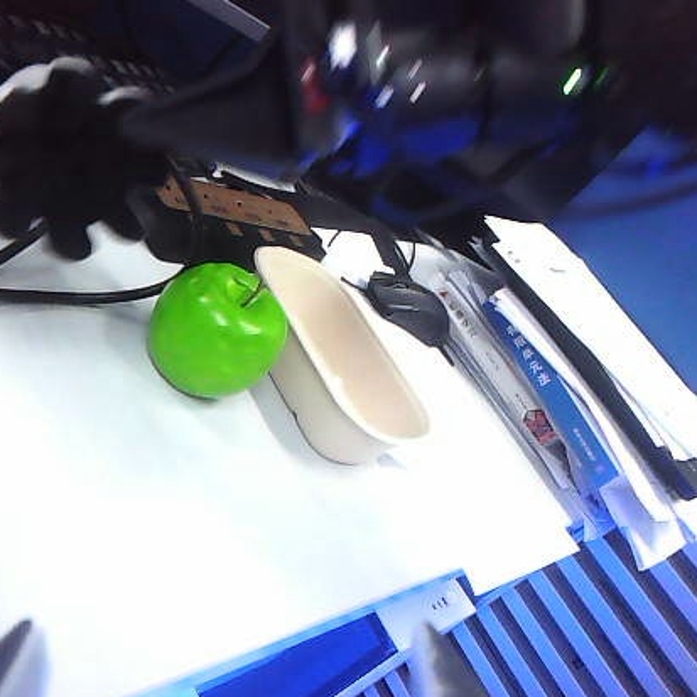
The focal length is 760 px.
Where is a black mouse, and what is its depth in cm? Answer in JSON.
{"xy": [399, 299], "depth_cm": 77.1}
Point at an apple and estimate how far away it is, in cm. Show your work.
Location: (220, 328)
Endpoints: (167, 379), (261, 285)
Span in pixels = √((261 − 167)² + (379 − 285)²) = 133 px
Real span ≈ 8.0 cm
Distance from the camera = focal length × real span / span in pixels = 760 × 8.0 / 133 = 45.7 cm
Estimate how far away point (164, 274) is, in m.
0.552
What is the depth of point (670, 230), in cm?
106.4
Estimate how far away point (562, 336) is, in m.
0.791
